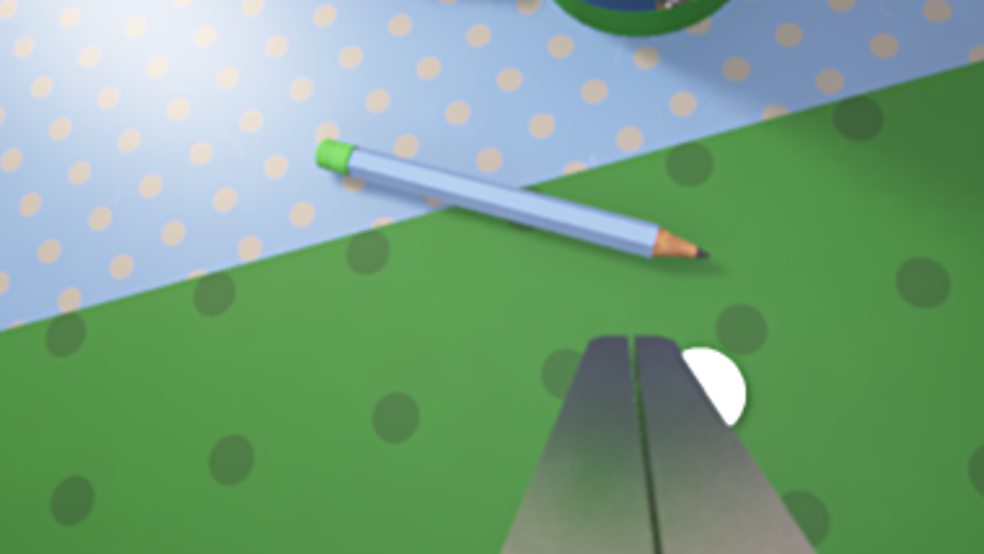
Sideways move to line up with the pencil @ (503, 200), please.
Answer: left 0.9 inches
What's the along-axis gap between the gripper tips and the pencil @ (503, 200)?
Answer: 4.1 inches
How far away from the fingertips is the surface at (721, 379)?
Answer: 4.1 inches
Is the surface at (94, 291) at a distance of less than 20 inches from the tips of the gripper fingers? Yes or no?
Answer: yes
